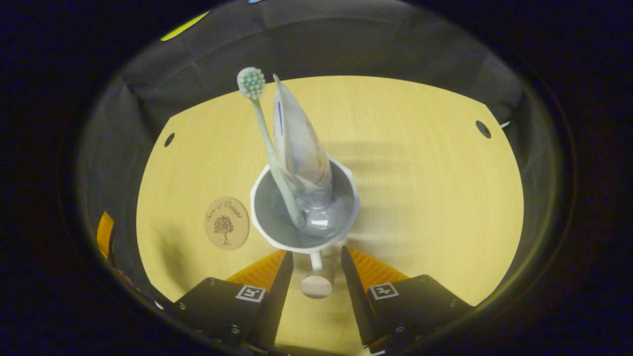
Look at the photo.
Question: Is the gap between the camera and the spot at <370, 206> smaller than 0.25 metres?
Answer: Yes

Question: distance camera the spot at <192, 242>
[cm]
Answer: 21.2 centimetres

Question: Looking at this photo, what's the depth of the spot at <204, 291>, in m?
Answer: 0.060 metres

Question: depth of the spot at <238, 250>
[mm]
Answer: 197 millimetres

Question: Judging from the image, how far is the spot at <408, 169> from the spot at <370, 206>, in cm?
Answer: 8.2 centimetres

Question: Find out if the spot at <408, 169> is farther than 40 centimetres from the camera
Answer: No

